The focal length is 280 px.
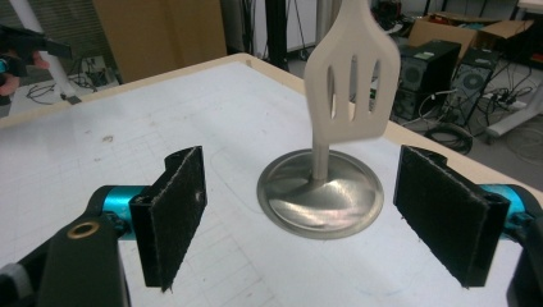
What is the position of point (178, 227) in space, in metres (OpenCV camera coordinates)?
(-0.026, 0.021, 0.078)

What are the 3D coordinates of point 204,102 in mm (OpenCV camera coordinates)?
(-128, -96, 530)

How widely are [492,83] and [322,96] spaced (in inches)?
87.64

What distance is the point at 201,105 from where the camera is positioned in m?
0.522

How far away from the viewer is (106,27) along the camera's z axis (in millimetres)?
1648

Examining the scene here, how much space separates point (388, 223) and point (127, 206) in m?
0.273

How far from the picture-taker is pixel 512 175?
1.214 metres

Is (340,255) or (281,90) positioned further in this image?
(281,90)

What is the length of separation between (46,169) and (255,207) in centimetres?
31.6

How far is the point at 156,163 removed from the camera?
39.1 cm

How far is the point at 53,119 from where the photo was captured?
0.516 meters

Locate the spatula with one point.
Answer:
[351, 90]

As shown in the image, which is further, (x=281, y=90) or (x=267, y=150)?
(x=281, y=90)

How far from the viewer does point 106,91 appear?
2.107ft

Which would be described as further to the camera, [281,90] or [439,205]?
[281,90]

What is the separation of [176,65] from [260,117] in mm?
1685

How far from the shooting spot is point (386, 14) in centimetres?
276.2

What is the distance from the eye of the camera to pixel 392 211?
0.299 m
